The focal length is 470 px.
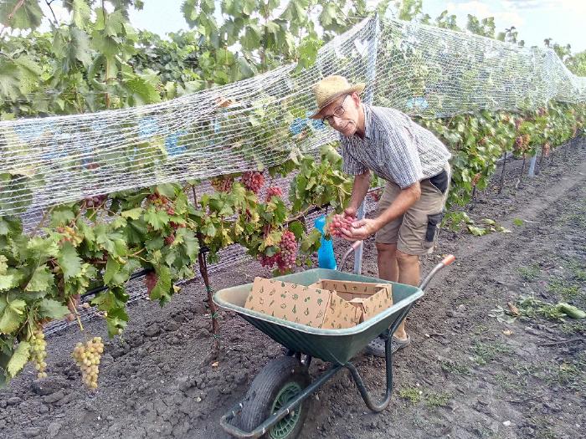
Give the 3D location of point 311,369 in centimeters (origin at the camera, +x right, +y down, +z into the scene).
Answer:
(12, 93, 293)

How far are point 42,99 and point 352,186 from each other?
6.26ft

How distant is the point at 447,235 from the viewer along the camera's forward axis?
5586mm

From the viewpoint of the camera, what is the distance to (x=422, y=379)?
2.85 meters

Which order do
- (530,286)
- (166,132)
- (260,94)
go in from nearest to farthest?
1. (166,132)
2. (260,94)
3. (530,286)

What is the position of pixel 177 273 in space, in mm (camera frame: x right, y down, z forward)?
(-624, 295, 2551)

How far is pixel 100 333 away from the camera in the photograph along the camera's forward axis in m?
3.36

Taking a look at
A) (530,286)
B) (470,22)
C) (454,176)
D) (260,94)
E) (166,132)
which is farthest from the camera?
(470,22)

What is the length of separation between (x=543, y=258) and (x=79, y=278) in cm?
439

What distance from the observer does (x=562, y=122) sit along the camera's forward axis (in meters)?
9.62

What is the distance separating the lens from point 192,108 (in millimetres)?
2449

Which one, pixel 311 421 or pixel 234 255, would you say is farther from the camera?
pixel 234 255

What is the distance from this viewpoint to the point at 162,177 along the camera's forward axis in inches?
91.4

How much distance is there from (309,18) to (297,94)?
662 millimetres

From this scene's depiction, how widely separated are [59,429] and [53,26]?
1.98 meters

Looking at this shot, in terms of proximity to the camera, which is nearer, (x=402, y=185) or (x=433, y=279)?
(x=402, y=185)

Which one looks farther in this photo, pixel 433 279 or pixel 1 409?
pixel 433 279

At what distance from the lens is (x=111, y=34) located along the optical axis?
2057 mm

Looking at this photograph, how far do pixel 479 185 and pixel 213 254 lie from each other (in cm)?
412

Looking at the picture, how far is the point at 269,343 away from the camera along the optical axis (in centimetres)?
317

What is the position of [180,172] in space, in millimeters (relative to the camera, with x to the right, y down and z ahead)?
(-578, -241, 2414)

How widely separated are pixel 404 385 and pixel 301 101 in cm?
188

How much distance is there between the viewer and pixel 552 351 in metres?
3.12
